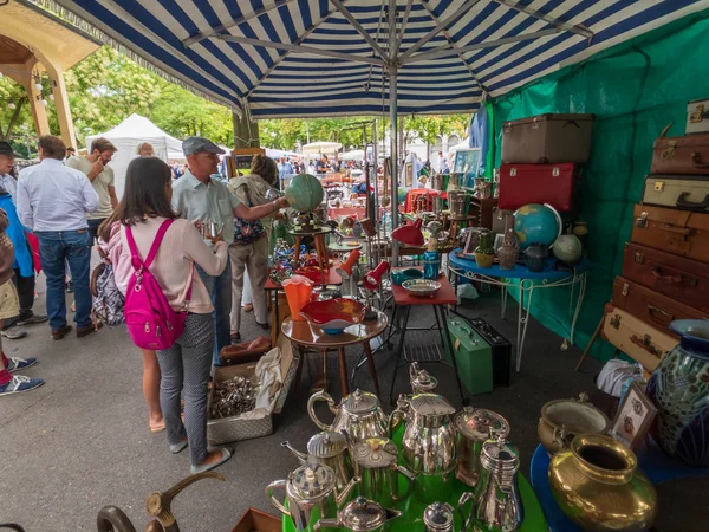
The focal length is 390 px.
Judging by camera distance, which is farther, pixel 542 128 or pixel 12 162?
pixel 12 162

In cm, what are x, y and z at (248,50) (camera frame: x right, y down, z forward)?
(-97, -197, 354)

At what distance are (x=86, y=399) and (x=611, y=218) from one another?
458cm

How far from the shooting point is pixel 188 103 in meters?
15.8

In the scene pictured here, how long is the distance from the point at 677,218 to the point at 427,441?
1955 millimetres

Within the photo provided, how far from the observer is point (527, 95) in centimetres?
442

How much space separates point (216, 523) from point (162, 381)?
2.62ft

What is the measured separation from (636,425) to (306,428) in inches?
80.7

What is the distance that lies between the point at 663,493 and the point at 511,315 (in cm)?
352

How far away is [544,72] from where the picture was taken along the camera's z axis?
3.96 metres

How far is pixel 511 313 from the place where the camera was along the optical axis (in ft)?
14.9

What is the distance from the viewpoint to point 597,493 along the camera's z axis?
3.10ft

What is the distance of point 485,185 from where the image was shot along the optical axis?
4828 mm

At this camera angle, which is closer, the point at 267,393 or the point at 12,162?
the point at 267,393

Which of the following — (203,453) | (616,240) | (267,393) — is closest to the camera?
(203,453)

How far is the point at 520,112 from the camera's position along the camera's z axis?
466 centimetres

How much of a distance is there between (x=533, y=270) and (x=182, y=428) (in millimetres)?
2793

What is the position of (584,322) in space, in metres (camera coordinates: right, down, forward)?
(2.16, 0.53, 3.63)

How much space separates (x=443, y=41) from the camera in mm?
4102

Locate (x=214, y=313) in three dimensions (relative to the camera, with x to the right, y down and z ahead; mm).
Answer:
(-1185, 405, 3270)

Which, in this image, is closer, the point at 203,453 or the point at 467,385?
the point at 203,453

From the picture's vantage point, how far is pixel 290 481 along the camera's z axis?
0.98m

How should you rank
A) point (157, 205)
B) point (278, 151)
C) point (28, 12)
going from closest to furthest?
1. point (157, 205)
2. point (28, 12)
3. point (278, 151)
